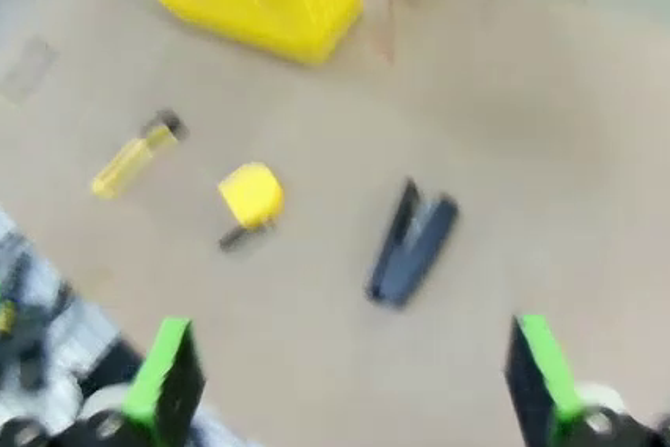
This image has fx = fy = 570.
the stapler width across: 5 centimetres
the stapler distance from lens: 51 centimetres
